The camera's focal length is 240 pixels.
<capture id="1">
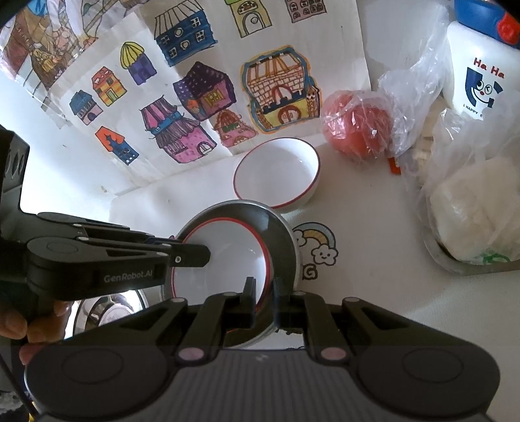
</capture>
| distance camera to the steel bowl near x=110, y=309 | 25.1 cm |
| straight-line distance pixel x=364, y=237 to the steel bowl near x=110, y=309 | 30.9 cm |
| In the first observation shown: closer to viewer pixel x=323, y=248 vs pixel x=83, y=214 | pixel x=323, y=248 |
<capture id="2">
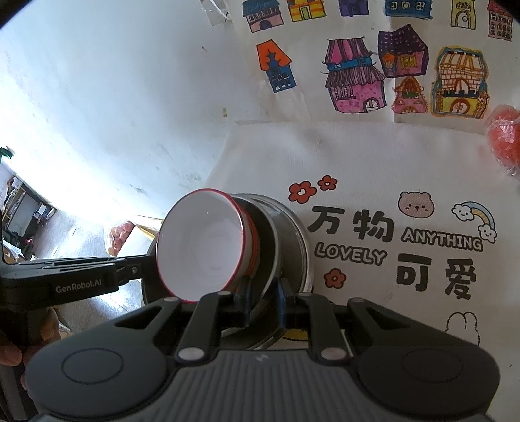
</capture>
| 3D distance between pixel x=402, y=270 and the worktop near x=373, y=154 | 14.3 cm |
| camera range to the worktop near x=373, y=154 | 25.7 cm |
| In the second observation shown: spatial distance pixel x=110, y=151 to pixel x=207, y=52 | 51.3 cm |
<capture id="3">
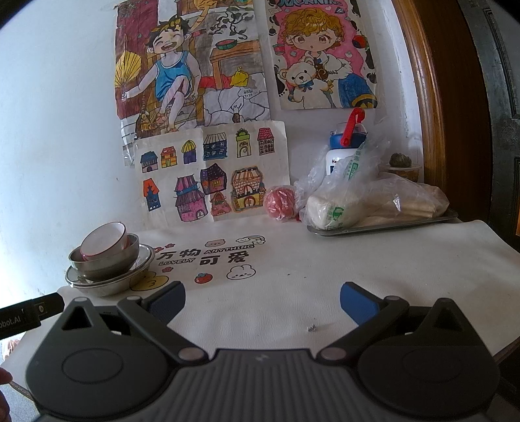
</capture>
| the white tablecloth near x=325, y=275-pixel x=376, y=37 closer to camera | the white tablecloth near x=325, y=275 |
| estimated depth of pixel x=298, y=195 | 48.6 cm |
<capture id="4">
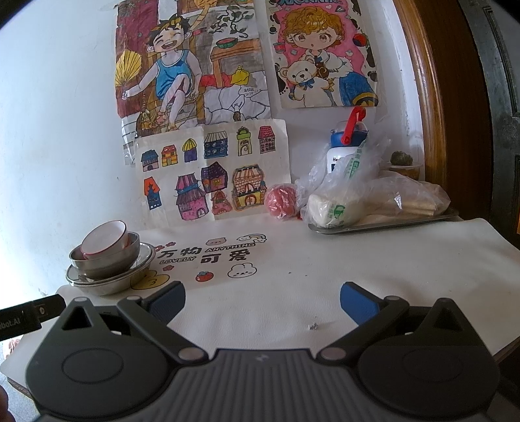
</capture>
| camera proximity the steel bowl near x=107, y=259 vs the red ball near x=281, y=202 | the steel bowl |
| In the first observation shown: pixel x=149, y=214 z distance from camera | 33.1 cm |
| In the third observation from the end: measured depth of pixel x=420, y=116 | 24.6 cm |
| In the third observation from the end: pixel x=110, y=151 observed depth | 62.8 cm |
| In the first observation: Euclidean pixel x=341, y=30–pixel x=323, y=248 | 21.3 cm |
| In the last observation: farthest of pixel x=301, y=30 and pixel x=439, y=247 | pixel x=301, y=30 |
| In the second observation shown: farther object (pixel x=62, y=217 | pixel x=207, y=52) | pixel x=62, y=217 |
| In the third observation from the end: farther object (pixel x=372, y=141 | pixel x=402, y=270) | pixel x=372, y=141 |
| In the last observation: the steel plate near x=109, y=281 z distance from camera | 27.2 cm |
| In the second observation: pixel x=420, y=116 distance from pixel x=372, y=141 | 8.1 cm |
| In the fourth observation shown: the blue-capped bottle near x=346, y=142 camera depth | 45.1 cm |
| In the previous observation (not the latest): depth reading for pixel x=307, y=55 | 48.8 cm |
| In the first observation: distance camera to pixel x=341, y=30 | 17.7 cm |
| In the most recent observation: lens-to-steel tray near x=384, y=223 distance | 36.8 cm |
